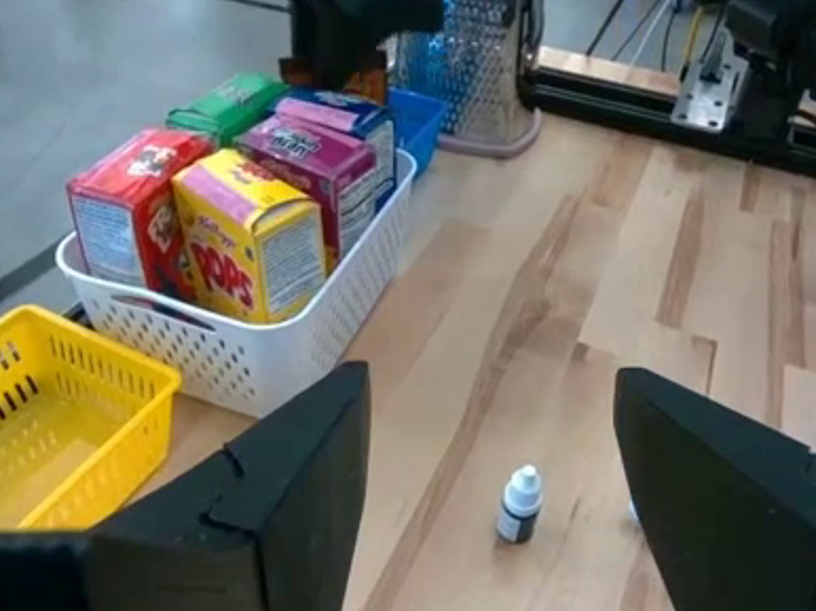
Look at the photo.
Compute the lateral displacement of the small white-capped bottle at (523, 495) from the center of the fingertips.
Relative to the jaws, the side-to-side position of the small white-capped bottle at (523, 495) is 3.2 cm to the right.
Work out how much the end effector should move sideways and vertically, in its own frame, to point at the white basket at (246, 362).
To line the gripper up with the white basket at (246, 362) in its own frame, it should move 10.5 cm to the left and 10.5 cm down.
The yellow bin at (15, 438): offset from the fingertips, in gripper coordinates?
The hand-frame displacement from the fingertips to the yellow bin at (15, 438) is 23.6 cm to the left, 15.4 cm down and 21.7 cm forward.
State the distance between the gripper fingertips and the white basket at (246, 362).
Right now, the white basket at (246, 362) is 25.9 cm from the gripper tips.
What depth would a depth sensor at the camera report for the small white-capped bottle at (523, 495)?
The depth of the small white-capped bottle at (523, 495) is 32.2 cm.
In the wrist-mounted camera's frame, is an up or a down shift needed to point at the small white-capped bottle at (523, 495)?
In the camera picture, the jaws need to travel toward the small white-capped bottle at (523, 495) by going down.
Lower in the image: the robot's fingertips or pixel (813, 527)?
Pixel (813, 527) is lower in the image.
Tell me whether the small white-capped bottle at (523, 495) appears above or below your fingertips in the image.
The small white-capped bottle at (523, 495) appears below the fingertips in the image.
